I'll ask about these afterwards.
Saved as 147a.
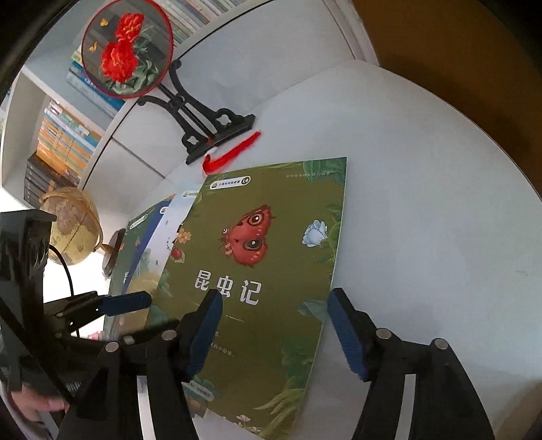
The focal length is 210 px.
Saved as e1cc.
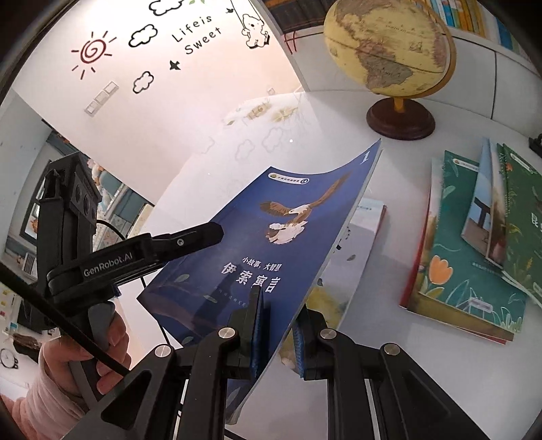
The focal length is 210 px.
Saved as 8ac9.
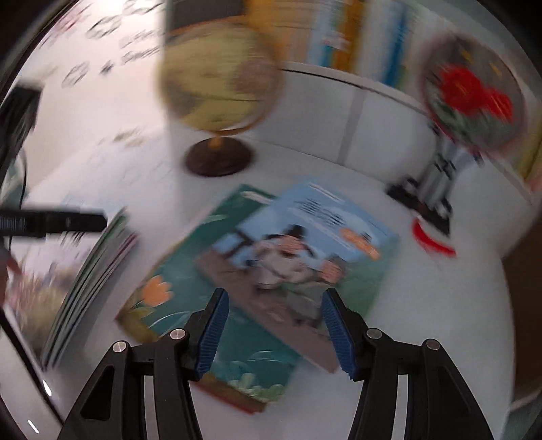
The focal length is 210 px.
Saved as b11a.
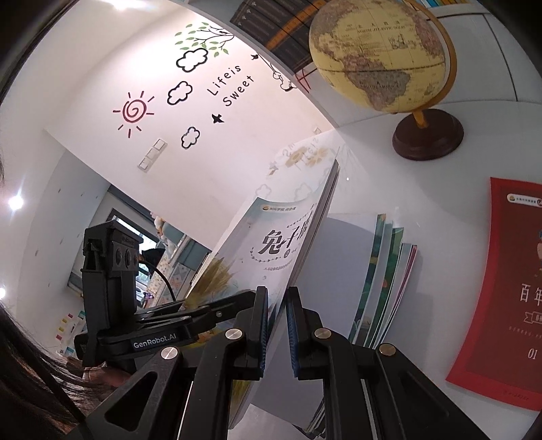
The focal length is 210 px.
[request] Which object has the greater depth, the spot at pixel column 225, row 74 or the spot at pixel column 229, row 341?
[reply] the spot at pixel column 225, row 74
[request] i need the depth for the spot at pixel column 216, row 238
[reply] about 1.443 m
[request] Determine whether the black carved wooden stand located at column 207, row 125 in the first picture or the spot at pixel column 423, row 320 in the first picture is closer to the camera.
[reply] the spot at pixel column 423, row 320 in the first picture
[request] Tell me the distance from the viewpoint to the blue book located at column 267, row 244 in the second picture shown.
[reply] about 0.161 m
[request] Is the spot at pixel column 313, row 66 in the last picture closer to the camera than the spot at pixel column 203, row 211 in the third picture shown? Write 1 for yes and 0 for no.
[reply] 0
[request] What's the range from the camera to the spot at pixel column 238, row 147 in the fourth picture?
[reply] about 1.393 m
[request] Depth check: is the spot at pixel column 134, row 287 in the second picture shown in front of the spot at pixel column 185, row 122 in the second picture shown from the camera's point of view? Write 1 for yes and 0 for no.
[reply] 1
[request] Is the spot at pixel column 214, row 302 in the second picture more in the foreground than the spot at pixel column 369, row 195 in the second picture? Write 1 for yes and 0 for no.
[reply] 1
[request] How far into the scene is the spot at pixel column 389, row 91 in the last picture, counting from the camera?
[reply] about 0.152 m
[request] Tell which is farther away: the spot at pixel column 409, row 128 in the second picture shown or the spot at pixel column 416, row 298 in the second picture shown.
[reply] the spot at pixel column 409, row 128 in the second picture shown
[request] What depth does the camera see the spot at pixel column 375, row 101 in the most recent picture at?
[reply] about 0.177 m
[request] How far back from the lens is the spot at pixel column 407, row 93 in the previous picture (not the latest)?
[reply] about 0.246 m
